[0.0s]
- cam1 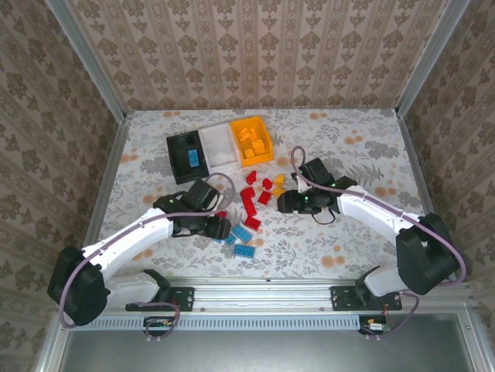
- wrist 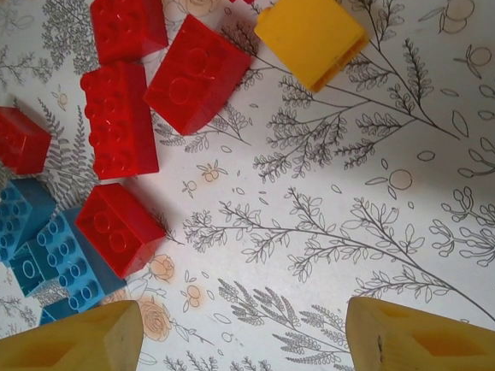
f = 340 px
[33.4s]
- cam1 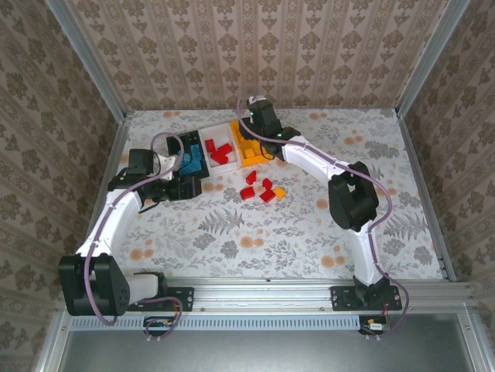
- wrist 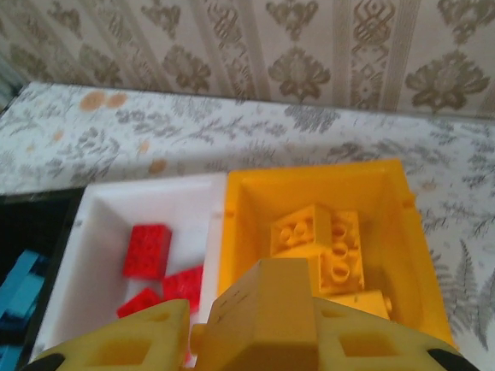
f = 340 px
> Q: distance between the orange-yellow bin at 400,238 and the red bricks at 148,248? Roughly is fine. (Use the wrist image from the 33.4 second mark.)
About 8 in apart.
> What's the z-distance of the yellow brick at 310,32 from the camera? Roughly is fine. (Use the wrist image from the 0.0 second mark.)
The depth is 5 in.
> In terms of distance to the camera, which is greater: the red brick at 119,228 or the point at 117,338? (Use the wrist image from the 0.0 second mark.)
My answer is the red brick at 119,228.
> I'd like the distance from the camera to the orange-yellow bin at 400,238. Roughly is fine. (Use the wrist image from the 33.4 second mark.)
That's 9 in.
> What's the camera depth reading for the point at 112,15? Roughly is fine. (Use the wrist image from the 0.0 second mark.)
7 in or so.
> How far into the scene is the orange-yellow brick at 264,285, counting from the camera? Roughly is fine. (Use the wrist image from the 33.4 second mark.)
Approximately 3 in.
